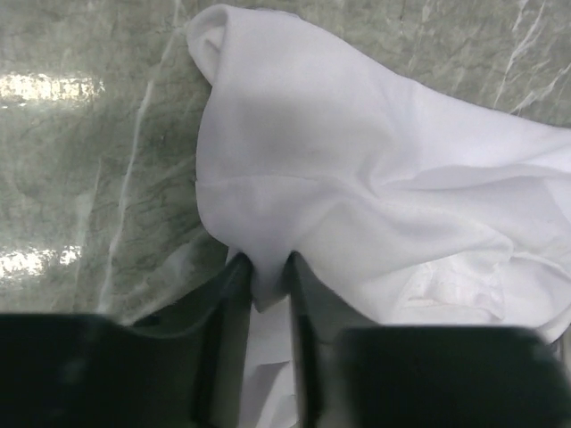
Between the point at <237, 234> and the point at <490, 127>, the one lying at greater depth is the point at <490, 127>.
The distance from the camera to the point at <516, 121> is 21.2 cm.
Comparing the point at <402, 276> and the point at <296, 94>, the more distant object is the point at <402, 276>.
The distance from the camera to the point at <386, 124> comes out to 15.6 cm.
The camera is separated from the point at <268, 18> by 13.4 cm.
